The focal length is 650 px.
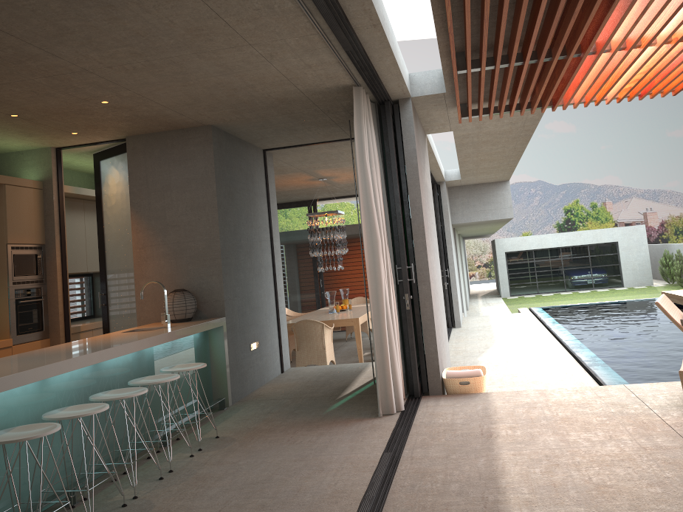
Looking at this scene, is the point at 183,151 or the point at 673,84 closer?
the point at 673,84

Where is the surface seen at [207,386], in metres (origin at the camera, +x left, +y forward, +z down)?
(1.35, 6.74, 1.31)

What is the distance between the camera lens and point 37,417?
4209 mm

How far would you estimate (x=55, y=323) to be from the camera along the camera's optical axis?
7307mm

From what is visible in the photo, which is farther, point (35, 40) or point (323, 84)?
point (323, 84)

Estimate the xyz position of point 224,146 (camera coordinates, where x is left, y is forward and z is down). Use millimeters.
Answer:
(1317, 7260, -1230)

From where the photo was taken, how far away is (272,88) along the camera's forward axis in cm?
572

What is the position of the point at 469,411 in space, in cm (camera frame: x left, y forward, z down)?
(-110, 573, 133)

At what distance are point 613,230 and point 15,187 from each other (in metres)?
28.2

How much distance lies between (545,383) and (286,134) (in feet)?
14.2

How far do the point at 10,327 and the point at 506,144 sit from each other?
23.9 ft

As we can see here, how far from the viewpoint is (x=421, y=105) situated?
694cm

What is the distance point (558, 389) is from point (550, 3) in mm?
3637

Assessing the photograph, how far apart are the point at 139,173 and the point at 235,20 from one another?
11.3 ft

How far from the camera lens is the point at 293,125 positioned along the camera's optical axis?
7.32 metres

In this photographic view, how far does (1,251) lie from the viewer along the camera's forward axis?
6.76 metres

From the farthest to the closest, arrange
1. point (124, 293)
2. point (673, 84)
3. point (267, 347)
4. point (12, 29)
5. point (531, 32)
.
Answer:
1. point (267, 347)
2. point (124, 293)
3. point (673, 84)
4. point (531, 32)
5. point (12, 29)

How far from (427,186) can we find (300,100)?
6.92ft

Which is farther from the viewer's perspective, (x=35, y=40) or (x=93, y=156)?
(x=93, y=156)

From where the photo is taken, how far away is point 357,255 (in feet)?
64.2

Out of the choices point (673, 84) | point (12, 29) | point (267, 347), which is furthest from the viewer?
point (267, 347)

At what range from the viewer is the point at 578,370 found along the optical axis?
8539mm

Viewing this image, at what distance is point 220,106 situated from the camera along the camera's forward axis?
6.21 m
